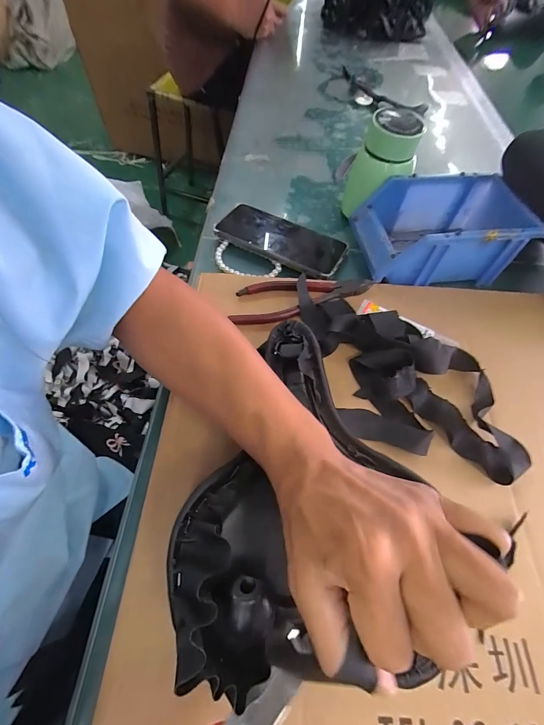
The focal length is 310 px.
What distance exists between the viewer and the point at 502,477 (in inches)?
10.29

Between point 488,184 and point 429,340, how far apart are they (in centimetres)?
26.5

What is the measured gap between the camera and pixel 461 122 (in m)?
0.74

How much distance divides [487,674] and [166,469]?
0.26 metres

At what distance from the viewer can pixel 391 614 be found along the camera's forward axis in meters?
0.12

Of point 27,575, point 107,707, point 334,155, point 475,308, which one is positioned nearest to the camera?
point 107,707

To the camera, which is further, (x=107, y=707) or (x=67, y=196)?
(x=107, y=707)

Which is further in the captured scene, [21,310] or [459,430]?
[459,430]

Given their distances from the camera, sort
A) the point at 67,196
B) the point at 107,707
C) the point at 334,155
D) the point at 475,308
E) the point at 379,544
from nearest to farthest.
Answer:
1. the point at 379,544
2. the point at 67,196
3. the point at 107,707
4. the point at 475,308
5. the point at 334,155

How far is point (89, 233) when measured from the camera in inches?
6.67

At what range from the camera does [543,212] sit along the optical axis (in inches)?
14.73

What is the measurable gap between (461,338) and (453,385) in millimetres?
65

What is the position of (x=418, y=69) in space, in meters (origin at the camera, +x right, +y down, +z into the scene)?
(0.415, -0.830, 0.888)

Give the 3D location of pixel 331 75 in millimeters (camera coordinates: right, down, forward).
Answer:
(158, -766, 837)

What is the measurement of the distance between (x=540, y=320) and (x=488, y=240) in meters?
0.11

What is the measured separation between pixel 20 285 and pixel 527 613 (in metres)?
0.38

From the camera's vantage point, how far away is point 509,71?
1183 millimetres

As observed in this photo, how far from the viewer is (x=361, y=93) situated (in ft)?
2.39

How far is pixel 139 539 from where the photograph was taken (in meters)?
0.25

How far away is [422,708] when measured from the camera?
193mm

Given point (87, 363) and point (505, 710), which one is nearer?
point (505, 710)

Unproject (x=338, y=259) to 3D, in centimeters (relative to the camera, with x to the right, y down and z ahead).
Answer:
(8.2, -12.7, 38.6)

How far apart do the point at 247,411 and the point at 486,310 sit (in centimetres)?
31.3
